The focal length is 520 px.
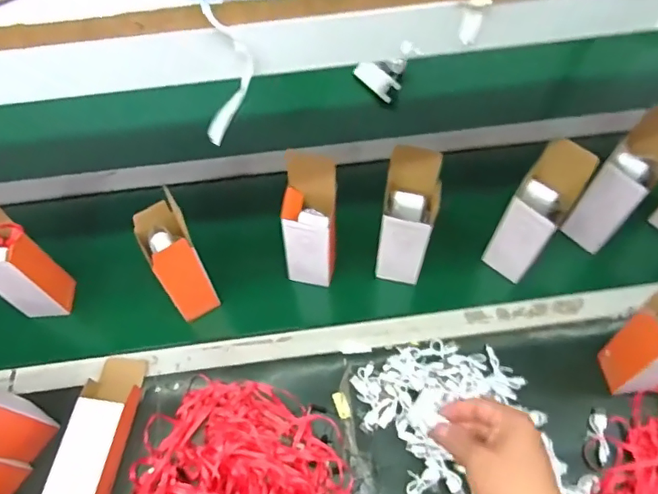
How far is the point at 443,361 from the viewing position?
753 mm

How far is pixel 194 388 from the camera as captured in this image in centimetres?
75.2

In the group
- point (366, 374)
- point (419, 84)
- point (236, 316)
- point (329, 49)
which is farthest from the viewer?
point (419, 84)

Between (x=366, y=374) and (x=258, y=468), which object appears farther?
(x=366, y=374)

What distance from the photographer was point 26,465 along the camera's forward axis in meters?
0.70

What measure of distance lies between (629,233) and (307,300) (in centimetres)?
58.0

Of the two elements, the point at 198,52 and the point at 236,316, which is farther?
the point at 236,316

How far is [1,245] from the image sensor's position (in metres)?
0.71

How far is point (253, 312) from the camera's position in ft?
2.93

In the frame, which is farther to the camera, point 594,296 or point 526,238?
point 594,296

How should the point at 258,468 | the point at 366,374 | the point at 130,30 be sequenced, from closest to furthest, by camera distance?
the point at 130,30 → the point at 258,468 → the point at 366,374

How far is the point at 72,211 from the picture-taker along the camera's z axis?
89.7cm

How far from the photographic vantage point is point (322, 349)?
2.537 feet

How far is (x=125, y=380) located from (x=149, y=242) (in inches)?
8.91

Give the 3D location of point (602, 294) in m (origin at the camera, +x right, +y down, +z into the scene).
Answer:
(0.415, 0.073, 0.793)

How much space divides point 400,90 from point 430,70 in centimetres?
6.8

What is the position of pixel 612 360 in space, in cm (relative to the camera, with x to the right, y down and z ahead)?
(38.1, 15.2, 70.3)

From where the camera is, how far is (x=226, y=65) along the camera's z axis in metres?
0.34

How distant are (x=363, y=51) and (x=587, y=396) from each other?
0.61 m

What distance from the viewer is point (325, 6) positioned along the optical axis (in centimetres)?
32.2

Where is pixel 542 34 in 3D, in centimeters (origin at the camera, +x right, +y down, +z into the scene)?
(14.5, -14.5, 35.6)

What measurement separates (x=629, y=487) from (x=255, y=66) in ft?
2.24

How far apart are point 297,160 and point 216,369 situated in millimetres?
325
